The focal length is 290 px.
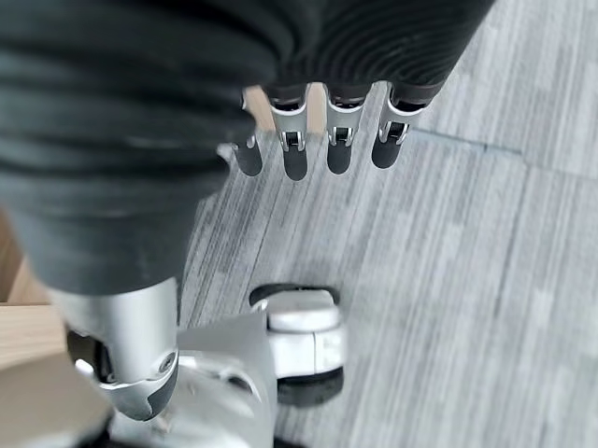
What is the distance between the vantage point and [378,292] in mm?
569

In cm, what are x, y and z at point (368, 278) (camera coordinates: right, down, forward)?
(16.4, 7.9, 57.5)

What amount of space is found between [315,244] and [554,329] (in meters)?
0.463

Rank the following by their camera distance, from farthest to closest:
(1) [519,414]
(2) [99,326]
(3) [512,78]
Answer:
(3) [512,78]
(1) [519,414]
(2) [99,326]

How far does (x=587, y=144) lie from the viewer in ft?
1.971

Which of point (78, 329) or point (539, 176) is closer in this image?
point (78, 329)

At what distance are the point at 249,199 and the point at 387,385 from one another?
44.5cm

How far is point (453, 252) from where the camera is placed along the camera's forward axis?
1.884ft

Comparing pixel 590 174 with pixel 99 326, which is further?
pixel 590 174

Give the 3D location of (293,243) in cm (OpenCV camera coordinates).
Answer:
(1.9, 1.0, 59.7)

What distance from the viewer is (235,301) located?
1.920 ft

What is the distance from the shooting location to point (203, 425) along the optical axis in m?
0.161

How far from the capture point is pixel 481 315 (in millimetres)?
551

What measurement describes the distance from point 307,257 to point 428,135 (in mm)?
359

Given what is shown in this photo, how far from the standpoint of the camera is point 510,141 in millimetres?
609

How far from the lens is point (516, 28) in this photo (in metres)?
0.650

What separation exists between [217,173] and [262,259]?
539mm

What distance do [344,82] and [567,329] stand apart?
709mm

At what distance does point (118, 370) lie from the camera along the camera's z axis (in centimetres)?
7.1

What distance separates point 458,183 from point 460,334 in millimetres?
294

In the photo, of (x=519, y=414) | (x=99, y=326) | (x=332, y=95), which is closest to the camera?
(x=99, y=326)

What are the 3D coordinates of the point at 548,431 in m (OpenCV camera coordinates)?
(0.463, 0.340, 0.508)
